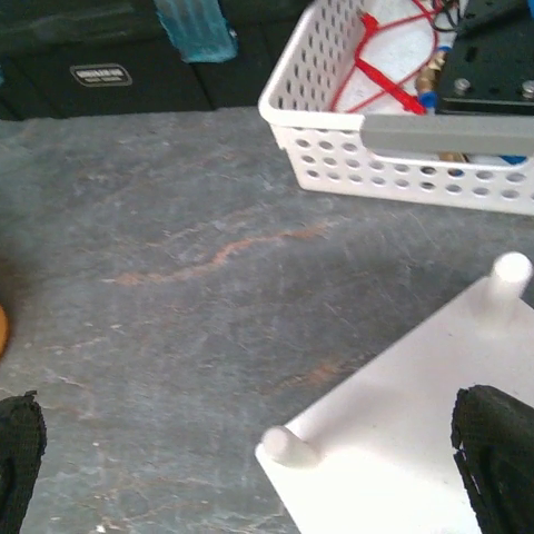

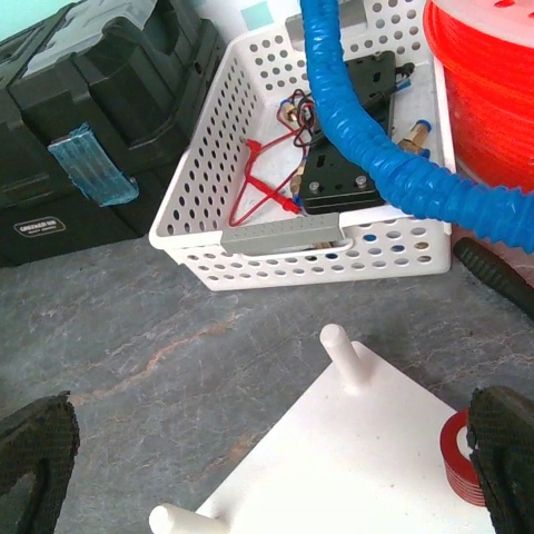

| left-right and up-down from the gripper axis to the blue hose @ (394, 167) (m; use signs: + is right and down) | (0.067, -0.017) |
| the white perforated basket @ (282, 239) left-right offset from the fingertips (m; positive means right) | 0.012 |
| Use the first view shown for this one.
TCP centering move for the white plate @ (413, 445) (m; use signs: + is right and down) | (0.084, 0.096) |
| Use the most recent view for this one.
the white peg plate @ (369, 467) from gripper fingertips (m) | 0.166 |
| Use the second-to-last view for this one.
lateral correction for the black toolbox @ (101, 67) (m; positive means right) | -0.120 |
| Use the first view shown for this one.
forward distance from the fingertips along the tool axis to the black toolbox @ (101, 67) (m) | 0.338 |
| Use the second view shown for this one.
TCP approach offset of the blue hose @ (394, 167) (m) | 0.151 |
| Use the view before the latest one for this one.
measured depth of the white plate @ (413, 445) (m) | 0.204 |
